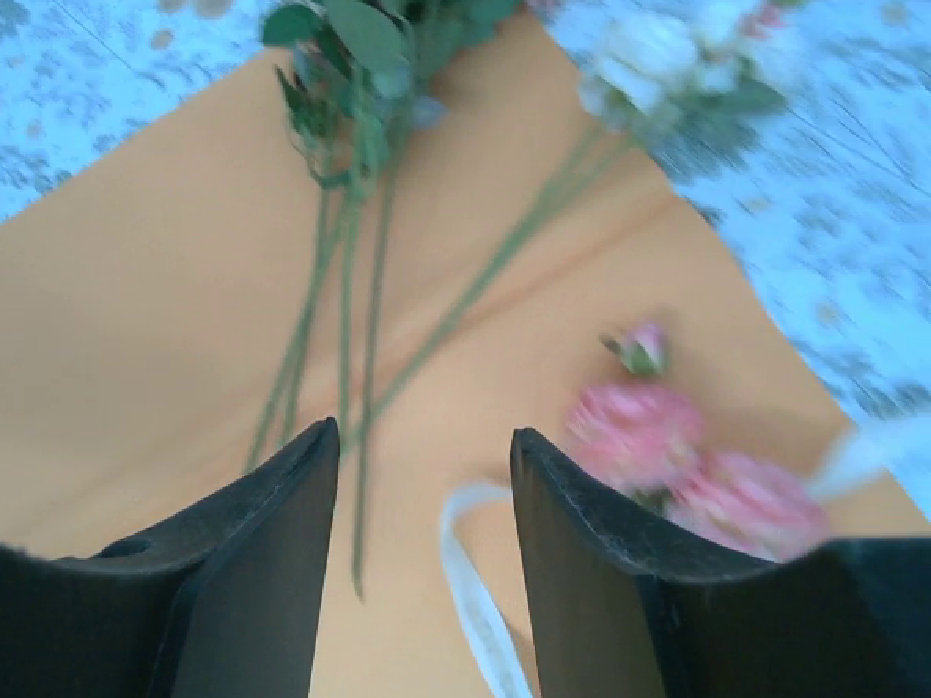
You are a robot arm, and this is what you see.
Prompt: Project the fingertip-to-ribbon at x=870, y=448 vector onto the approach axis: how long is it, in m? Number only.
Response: 0.10

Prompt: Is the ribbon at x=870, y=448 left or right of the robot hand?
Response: right

